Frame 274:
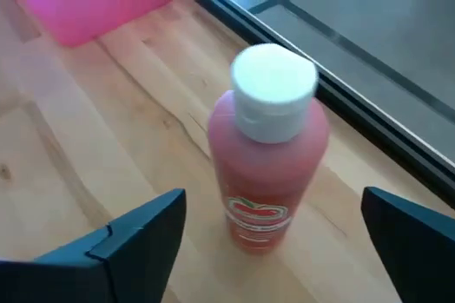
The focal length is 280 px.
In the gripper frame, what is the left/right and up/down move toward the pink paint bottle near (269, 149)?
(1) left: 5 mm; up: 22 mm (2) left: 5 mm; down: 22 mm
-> 1
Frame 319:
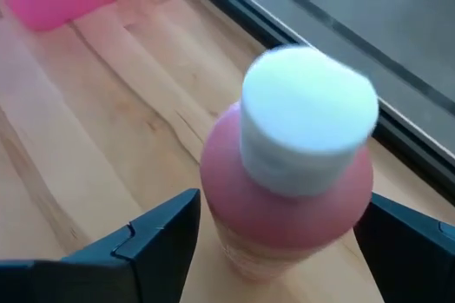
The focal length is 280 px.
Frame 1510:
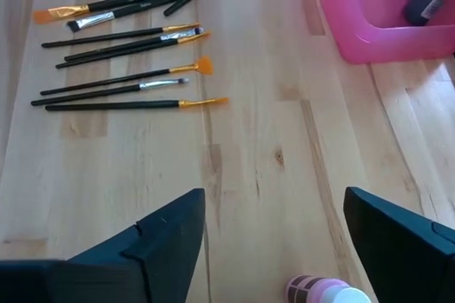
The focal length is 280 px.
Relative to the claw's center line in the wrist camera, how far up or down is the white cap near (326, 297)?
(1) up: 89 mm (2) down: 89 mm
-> 2
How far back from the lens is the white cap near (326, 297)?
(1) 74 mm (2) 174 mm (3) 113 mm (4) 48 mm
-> 2
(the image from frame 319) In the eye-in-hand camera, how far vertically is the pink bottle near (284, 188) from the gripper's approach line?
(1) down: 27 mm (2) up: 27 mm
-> 2
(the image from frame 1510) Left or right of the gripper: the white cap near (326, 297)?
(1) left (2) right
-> 2
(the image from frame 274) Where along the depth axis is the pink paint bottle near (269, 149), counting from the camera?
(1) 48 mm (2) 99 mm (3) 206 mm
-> 2
